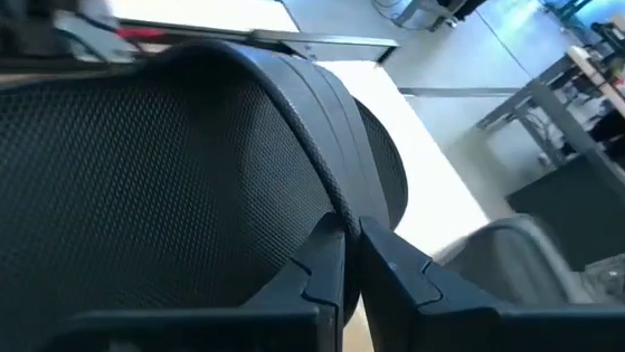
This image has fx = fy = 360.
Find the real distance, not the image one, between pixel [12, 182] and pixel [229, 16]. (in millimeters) roughly 560 mm
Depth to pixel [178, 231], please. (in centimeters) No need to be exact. roughly 14 cm
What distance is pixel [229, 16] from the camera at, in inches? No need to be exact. roughly 24 in
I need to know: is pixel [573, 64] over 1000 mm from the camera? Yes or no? yes
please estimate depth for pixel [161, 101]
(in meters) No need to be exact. roughly 0.13 m
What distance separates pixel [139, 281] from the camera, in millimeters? roughly 129 mm
